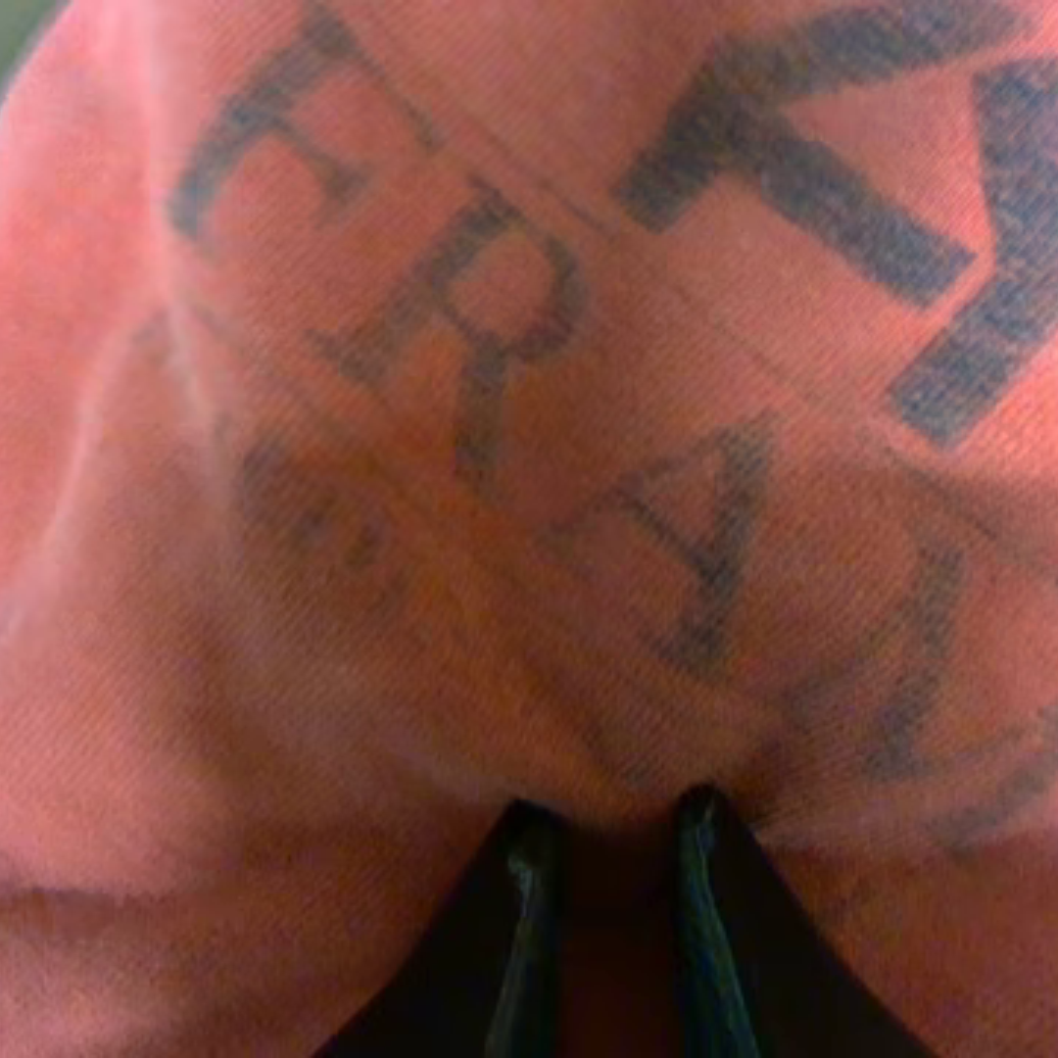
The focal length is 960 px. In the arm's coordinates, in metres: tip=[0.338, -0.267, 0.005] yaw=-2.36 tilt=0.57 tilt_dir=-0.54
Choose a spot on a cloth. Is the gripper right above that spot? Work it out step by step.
Cloth: pixel (839, 407)
Where the gripper would land: (609, 874)
Gap right in the picture ≈ 0.023 m
Gap up in the picture ≈ 0.047 m
Picture right, in the arm's axes = (cos(yaw), sin(yaw)) = (cos(-2.36), sin(-2.36)) = (-0.710, -0.704)
Picture up, in the arm's axes = (-sin(yaw), cos(yaw)) = (0.704, -0.710)
Move = gap right · picture right + gap up · picture up = 0.023 · (-0.710, -0.704) + 0.047 · (0.704, -0.710) = (0.017, -0.050) m
Target = tip + move = (0.338, -0.267) + (0.017, -0.050) = (0.355, -0.317) m
Distance to move = √(0.017² + (-0.050)²) = 0.053 m
Lined up (within 0.02 m)? 0.053 ≥ 0.02, so no
